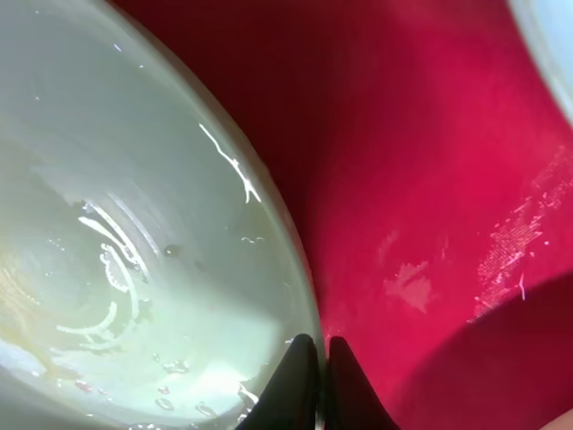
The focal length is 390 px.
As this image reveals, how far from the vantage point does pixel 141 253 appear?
11.1cm

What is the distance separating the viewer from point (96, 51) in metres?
0.088

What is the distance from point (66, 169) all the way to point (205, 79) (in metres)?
0.048

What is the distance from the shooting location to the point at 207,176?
95 millimetres

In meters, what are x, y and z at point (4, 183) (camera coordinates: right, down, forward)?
(-0.077, -0.009, 0.112)

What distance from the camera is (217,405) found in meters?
0.132

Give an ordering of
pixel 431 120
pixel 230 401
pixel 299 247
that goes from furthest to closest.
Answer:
1. pixel 230 401
2. pixel 299 247
3. pixel 431 120

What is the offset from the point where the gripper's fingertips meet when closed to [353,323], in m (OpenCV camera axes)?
(0.011, -0.005, 0.011)

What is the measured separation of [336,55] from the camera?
75 millimetres

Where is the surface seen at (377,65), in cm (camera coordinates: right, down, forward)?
(1.8, -2.9, 7.3)

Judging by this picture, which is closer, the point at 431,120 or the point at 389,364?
the point at 431,120

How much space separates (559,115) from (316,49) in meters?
0.048

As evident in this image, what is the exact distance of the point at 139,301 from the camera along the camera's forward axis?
0.391 ft

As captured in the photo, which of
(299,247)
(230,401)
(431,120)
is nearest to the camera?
(431,120)

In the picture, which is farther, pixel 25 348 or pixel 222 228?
pixel 25 348

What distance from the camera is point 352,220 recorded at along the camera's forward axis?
9.1 centimetres

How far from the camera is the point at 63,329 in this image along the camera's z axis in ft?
0.438

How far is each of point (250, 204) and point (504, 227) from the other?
0.058 metres

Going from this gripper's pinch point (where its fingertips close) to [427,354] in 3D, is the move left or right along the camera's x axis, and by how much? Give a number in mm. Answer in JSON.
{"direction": "right", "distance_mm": 31}

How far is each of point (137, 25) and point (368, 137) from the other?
0.054 metres

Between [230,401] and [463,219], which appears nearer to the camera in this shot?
[463,219]

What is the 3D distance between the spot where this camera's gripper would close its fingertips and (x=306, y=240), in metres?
0.028

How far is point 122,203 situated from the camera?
0.106 metres

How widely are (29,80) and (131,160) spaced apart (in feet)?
0.096

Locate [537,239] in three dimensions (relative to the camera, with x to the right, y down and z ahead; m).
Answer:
(0.055, 0.005, 0.080)

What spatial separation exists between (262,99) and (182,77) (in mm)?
18

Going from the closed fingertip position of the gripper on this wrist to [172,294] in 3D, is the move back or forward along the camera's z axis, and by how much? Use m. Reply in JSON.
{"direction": "forward", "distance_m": 0.020}
